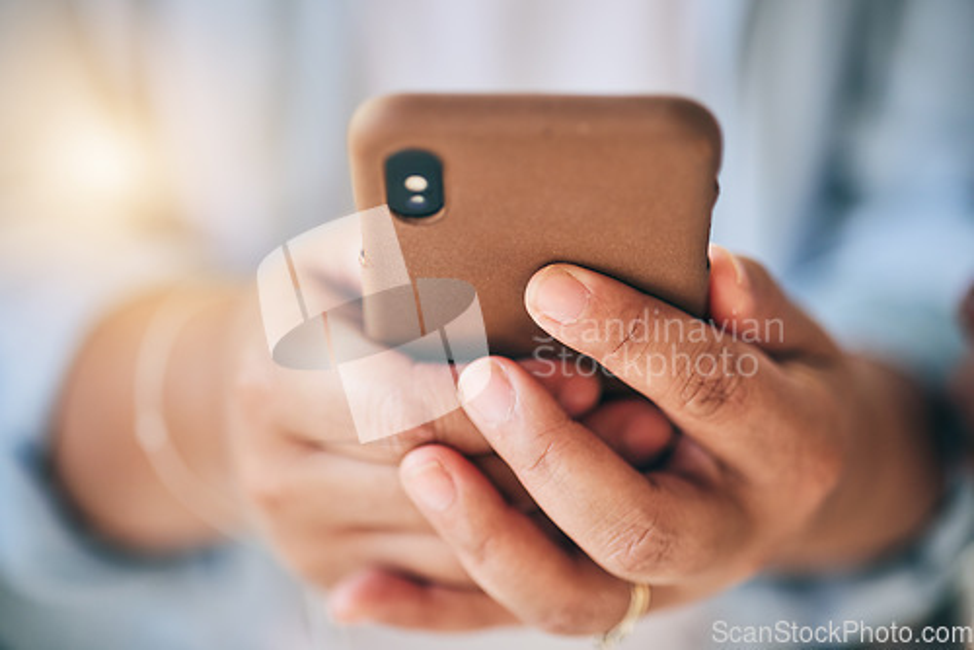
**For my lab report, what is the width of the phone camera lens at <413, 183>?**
1.1cm

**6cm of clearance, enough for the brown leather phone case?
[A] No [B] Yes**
[A]

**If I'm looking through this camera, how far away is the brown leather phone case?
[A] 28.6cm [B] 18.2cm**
[B]

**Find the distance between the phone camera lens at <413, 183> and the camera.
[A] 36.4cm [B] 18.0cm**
[B]

